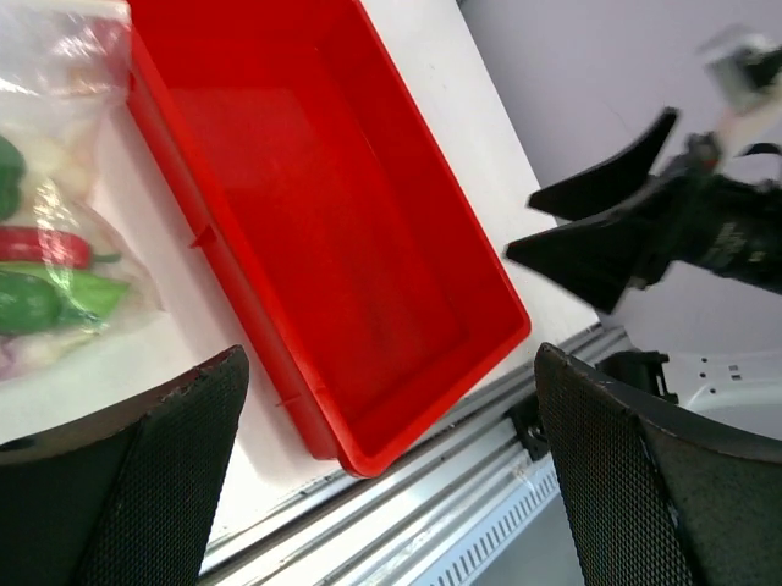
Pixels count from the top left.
Prompt: What's the spacing between the jaw tips and the green chili at (49, 299), in mm? Tell me briefly.
Response: Estimated at 264 mm.

Prompt: Need to know: does aligning with the bag at (56, 183) require a leftward move of the jaws? (yes/no)
Response: Yes

Prompt: Does the TCP fall short of the bag at (56, 183) after 100 mm along its heading? (yes/no)
Response: Yes

